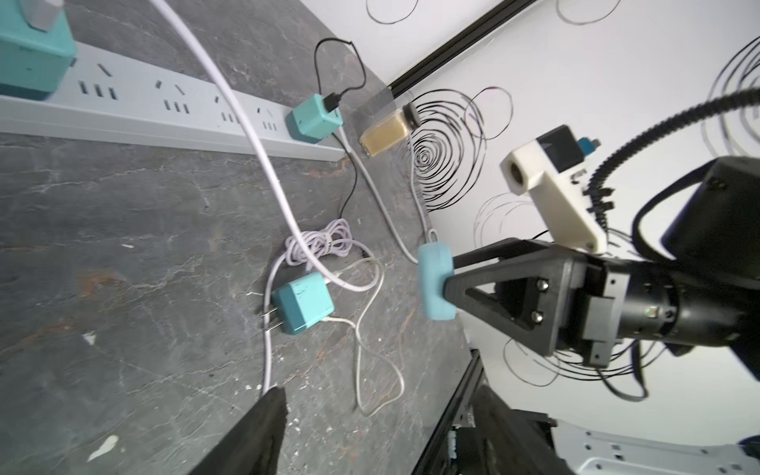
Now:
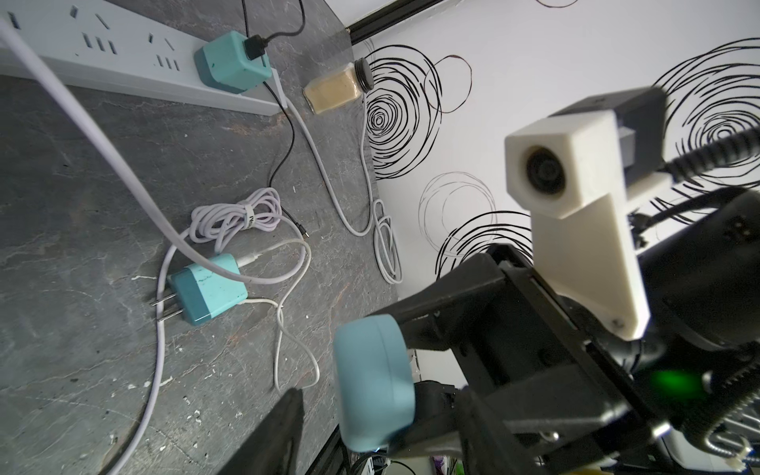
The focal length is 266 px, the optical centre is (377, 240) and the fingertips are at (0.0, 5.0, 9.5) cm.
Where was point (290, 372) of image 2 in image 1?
[370, 394]
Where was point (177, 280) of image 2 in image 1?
[281, 294]
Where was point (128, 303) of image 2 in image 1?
[245, 314]
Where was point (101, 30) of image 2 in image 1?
[231, 108]
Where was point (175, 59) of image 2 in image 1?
[273, 123]
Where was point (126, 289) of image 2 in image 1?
[243, 302]
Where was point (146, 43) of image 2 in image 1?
[256, 114]
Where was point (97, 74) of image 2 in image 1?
[229, 139]
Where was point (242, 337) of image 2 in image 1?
[328, 354]
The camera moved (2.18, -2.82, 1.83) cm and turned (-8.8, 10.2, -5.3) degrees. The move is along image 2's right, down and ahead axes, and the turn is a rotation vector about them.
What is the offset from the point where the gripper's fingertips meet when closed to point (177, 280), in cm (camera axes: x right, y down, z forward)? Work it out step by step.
In image 1: (281, 294)
Lens distortion: small
Corrected for the turn = (281, 294) rotated by (8.8, -10.2, 5.3) degrees = (222, 243)
Shift in x = 222 - 177 = 45 px
Pixels from centre = 222 - 377 = -155 px
Depth = (focal length · move right - pixels from centre · move ahead) / shift = (266 · 2.18 - (-155) · 1.83) / 45 = (579.88 - (-283.65)) / 45 = 863.53 / 45 = 19.2 cm
Right of the camera ≈ -14.5 cm
Down from the camera ≈ 2.7 cm
Offset = (right, down, depth) - fingertips = (-14.5, 2.7, 19.2) - (0.0, 5.0, 9.5) = (-14.5, -2.3, 9.7) cm
Is that point where the fingertips would close? no
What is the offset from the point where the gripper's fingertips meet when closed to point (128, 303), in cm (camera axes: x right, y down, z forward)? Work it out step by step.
In image 1: (245, 314)
Lens distortion: small
Corrected for the turn = (245, 314) rotated by (8.8, -10.2, 5.3) degrees = (179, 262)
Shift in x = 179 - 128 = 51 px
Pixels from centre = 179 - 377 = -198 px
Depth = (focal length · move right - pixels from centre · move ahead) / shift = (266 · 2.18 - (-198) · 1.83) / 51 = (579.88 - (-362.34)) / 51 = 942.22 / 51 = 18.5 cm
Right of the camera ≈ -17.4 cm
Down from the camera ≈ 4.1 cm
Offset = (right, down, depth) - fingertips = (-17.4, 4.1, 18.5) - (0.0, 5.0, 9.5) = (-17.4, -0.9, 9.0) cm
Is that point where the fingertips would close? no
